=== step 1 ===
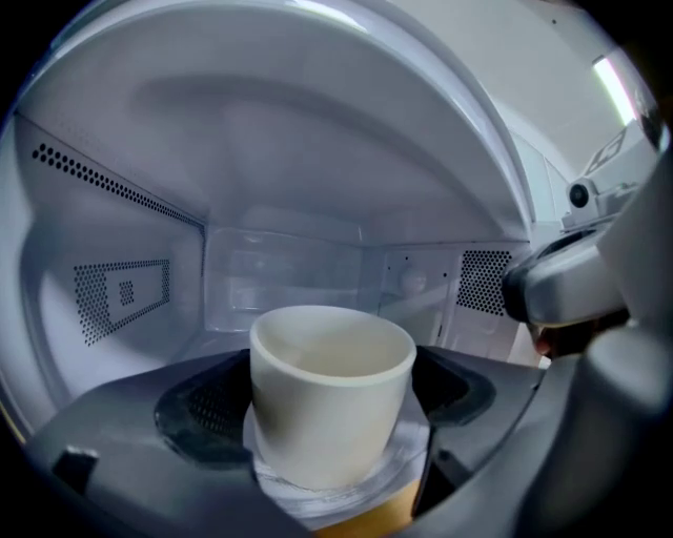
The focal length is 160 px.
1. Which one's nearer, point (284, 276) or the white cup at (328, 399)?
the white cup at (328, 399)
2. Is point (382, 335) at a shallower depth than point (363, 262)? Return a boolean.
true
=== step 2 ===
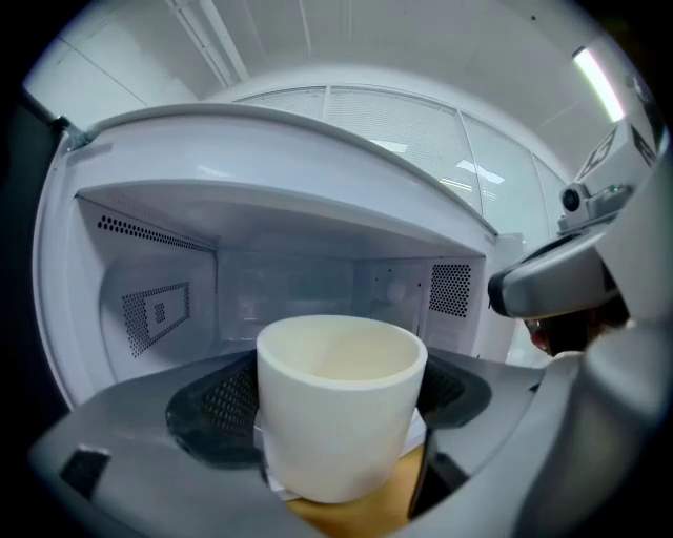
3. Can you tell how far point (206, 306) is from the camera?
about 234 mm
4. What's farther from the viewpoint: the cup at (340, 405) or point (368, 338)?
point (368, 338)
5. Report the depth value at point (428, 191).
about 80 mm
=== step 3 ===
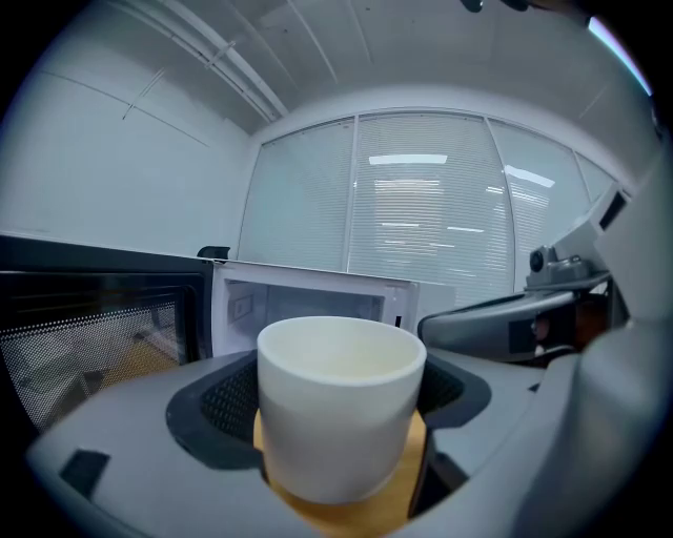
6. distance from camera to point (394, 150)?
about 996 mm
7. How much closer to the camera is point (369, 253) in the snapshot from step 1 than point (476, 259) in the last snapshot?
497 mm
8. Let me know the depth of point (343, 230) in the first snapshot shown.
about 284 mm
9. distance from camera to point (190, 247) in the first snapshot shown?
about 186 mm
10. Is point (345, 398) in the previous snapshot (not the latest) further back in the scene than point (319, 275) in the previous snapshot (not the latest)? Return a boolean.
false
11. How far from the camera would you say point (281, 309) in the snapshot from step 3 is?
about 521 mm
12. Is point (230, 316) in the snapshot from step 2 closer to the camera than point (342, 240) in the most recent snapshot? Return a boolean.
true
